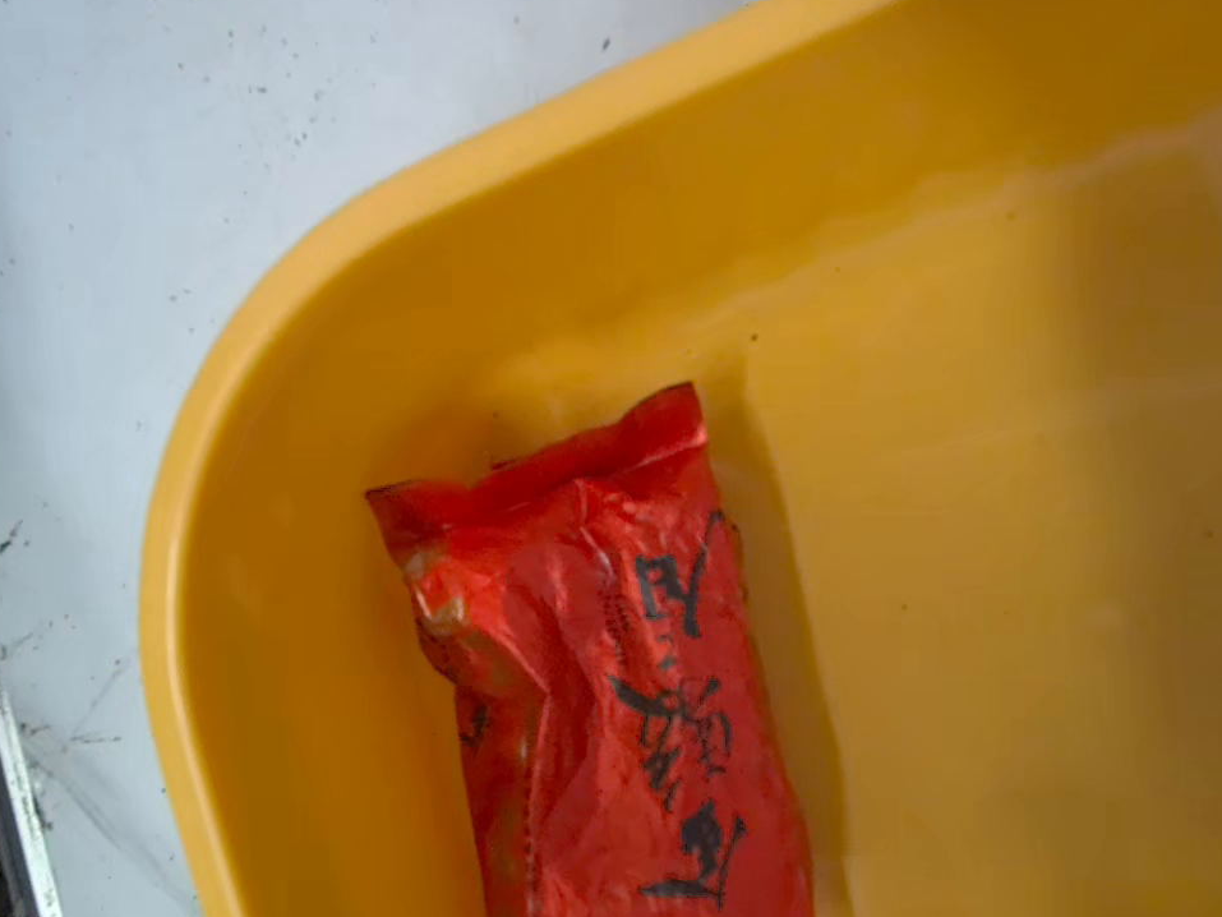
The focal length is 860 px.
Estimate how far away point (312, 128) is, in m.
0.161
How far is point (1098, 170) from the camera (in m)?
0.139
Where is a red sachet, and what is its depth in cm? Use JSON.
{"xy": [570, 566], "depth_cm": 13.1}
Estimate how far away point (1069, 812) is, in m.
0.144
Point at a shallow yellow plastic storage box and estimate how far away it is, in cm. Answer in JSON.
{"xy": [1208, 252], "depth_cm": 13.8}
